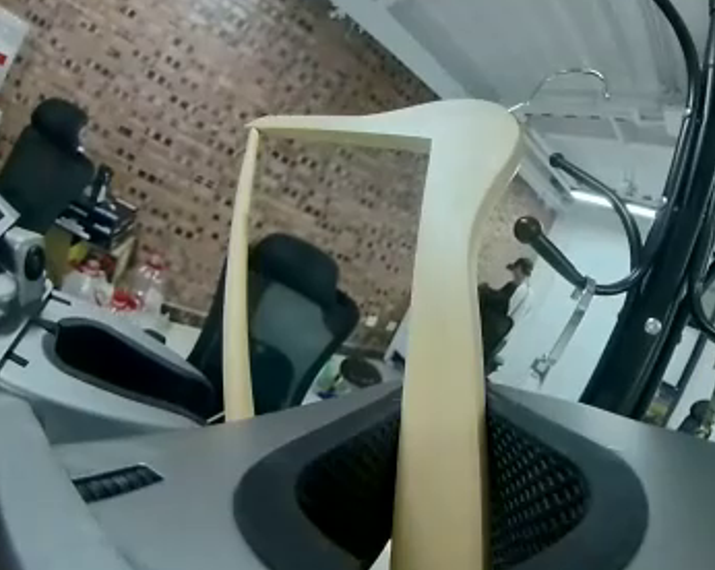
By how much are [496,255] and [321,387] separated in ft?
9.84

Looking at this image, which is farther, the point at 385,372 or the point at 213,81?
the point at 385,372

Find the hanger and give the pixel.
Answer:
(447, 310)

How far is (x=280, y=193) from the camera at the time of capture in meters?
2.70

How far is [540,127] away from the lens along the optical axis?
2.90 m

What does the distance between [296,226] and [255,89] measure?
3.983 ft

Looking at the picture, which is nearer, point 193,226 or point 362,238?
point 193,226

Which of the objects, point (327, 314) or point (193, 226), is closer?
point (327, 314)

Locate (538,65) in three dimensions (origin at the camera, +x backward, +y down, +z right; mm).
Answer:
(-2127, -2026, 1612)

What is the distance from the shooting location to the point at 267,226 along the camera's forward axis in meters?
2.78

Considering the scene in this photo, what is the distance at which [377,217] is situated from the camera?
125.69 inches

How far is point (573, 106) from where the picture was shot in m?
2.02

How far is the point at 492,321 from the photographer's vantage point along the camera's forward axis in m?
2.99

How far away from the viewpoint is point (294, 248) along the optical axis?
51.01 inches

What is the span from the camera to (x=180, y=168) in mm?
2317

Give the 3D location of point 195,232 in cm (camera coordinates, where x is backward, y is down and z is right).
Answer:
(-256.8, -38.8, -135.0)

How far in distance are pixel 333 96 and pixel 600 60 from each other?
2.35 meters

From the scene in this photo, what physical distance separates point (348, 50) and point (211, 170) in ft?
5.11
